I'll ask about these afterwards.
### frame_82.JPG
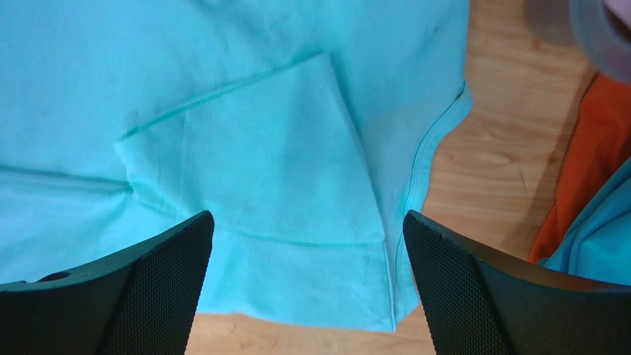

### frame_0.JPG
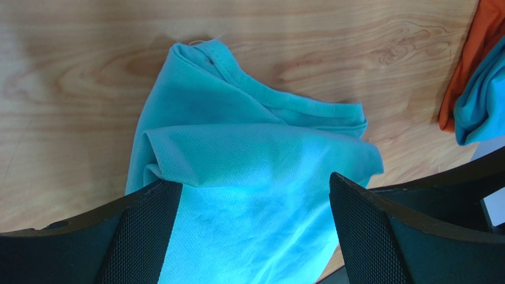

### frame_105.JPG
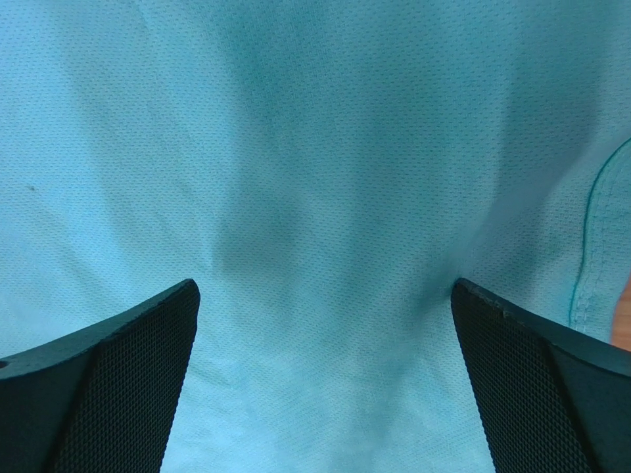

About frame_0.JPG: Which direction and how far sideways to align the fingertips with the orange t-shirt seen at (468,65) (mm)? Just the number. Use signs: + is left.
-280
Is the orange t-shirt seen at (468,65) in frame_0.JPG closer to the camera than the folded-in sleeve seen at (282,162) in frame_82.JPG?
nope
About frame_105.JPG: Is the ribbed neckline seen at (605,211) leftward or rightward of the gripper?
right
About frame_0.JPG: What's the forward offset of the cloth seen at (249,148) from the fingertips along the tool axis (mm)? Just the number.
15
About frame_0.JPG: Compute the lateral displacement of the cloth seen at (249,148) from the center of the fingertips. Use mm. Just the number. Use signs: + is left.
3
